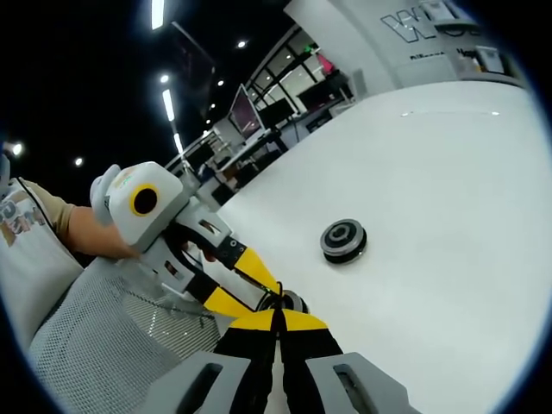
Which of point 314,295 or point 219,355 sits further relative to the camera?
point 314,295

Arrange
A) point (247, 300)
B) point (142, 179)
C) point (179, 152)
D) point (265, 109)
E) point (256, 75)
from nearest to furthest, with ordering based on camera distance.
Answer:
point (142, 179)
point (247, 300)
point (265, 109)
point (256, 75)
point (179, 152)

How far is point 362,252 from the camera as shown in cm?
15.0

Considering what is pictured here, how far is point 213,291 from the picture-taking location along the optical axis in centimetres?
12.6

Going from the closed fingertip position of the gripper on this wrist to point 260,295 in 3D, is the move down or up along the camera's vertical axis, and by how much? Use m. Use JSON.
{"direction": "down", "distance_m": 0.021}

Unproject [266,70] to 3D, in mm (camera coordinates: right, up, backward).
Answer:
(-260, 3309, -3078)

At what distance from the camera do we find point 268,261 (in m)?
0.22

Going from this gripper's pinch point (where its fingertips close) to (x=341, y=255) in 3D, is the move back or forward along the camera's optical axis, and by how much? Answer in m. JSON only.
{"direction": "forward", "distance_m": 0.022}

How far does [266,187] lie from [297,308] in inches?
14.89

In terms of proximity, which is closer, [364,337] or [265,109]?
[364,337]

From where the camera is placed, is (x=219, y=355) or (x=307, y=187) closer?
(x=219, y=355)

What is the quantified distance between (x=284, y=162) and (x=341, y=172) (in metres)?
0.31

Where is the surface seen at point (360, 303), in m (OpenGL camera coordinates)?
(0.061, -0.063, -0.116)

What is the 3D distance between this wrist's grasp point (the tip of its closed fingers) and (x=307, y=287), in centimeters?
3.9

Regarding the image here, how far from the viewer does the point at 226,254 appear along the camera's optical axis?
143 millimetres

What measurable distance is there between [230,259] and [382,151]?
0.29 meters

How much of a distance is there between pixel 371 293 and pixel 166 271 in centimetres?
16.7

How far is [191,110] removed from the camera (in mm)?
3176

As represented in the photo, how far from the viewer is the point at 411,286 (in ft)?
0.32

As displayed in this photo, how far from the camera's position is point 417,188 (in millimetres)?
158

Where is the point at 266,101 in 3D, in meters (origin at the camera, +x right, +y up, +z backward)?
(-0.283, 2.847, -3.773)

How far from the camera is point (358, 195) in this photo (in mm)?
217

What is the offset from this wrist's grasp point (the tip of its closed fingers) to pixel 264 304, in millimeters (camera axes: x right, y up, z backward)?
(-16, -8, -13)

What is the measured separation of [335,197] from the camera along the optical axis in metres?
0.25

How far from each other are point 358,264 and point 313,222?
96 mm

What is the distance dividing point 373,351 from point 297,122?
7.177ft

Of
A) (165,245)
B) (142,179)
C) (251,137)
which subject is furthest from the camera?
(251,137)
